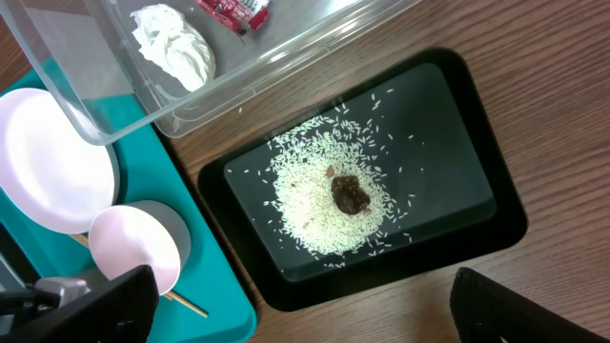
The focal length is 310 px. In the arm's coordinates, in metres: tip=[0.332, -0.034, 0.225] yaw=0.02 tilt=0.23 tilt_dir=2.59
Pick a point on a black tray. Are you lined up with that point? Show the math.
Black tray: pixel (464, 222)
Where the gripper would land: (348, 137)
Error right in the picture ≈ 0.121 m
Error up in the picture ≈ -0.080 m
Picture right, in the arm's axes = (cos(yaw), sin(yaw)) = (cos(0.02), sin(0.02)) = (1.000, 0.020)
Picture up, in the arm's axes = (-sin(yaw), cos(yaw)) = (-0.020, 1.000)
Move = error right × picture right + error up × picture up = 0.121 × (1.000, 0.020) + (-0.080) × (-0.020, 1.000) = (0.123, -0.078) m
Goal = tip + move = (0.332, -0.034) + (0.123, -0.078) = (0.455, -0.112) m
Distance to move = √(0.123² + (-0.078)²) = 0.146 m
Lined up (within 0.02 m)? 0.146 ≥ 0.02, so no
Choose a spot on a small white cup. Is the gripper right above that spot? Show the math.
Small white cup: pixel (138, 233)
Where the gripper would land: (348, 137)
Error right in the picture ≈ -0.253 m
Error up in the picture ≈ -0.132 m
Picture right, in the arm's axes = (cos(yaw), sin(yaw)) = (cos(0.02), sin(0.02)) = (1.000, 0.020)
Picture up, in the arm's axes = (-sin(yaw), cos(yaw)) = (-0.020, 1.000)
Move = error right × picture right + error up × picture up = -0.253 × (1.000, 0.020) + (-0.132) × (-0.020, 1.000) = (-0.250, -0.137) m
Goal = tip + move = (0.332, -0.034) + (-0.250, -0.137) = (0.082, -0.171) m
Distance to move = √((-0.250)² + (-0.137)²) = 0.285 m
Lined up (within 0.02 m)? 0.285 ≥ 0.02, so no
